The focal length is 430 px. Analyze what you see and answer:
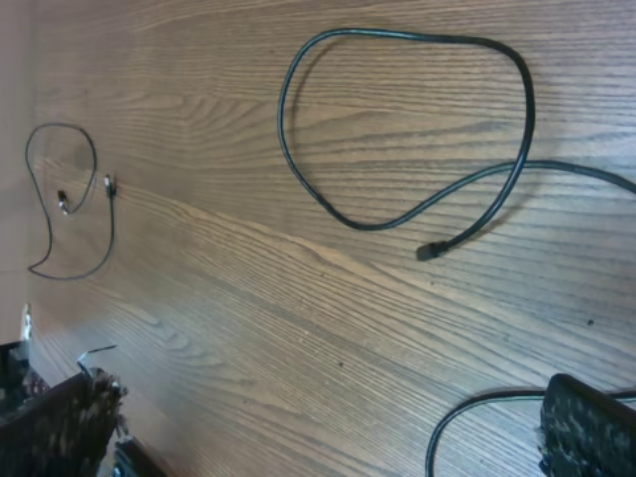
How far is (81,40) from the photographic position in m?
0.667

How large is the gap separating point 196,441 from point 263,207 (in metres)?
0.308

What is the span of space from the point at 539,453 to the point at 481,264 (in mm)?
130

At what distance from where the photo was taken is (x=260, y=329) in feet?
1.450

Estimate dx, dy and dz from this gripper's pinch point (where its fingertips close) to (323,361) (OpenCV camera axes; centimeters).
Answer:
(0.2, 7.7, 29.6)

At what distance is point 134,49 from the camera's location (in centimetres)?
57.0

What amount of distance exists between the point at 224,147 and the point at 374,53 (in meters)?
0.197

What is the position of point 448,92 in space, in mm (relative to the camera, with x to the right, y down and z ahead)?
(93, -105, 303)

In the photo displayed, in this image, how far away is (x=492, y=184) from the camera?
287mm

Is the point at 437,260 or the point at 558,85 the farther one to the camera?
the point at 437,260

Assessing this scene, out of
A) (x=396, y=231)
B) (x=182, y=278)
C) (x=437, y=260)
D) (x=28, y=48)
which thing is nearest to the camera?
(x=437, y=260)

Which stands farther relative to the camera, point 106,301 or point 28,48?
point 28,48

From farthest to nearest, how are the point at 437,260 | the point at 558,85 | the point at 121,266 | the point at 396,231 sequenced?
the point at 121,266 > the point at 396,231 > the point at 437,260 > the point at 558,85

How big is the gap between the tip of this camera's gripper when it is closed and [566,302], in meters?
0.225

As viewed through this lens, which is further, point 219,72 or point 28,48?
point 28,48

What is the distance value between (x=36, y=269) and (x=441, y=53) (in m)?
0.847

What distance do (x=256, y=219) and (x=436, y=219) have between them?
0.636ft

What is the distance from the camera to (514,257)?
28.0 cm

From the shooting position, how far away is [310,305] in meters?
0.397

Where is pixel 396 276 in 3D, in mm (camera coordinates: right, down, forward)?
(62, 30, 338)

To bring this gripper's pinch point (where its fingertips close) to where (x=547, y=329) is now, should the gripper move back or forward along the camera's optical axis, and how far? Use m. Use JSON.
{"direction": "forward", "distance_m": 0.174}

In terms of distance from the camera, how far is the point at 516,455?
28.6cm

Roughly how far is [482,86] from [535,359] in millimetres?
186

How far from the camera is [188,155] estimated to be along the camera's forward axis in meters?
0.505

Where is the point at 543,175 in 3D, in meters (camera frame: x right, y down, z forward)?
(0.143, -0.040, 0.266)

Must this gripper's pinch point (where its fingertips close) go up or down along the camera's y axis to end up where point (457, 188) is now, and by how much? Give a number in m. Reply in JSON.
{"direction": "up", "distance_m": 0.070}

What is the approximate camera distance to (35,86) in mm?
798
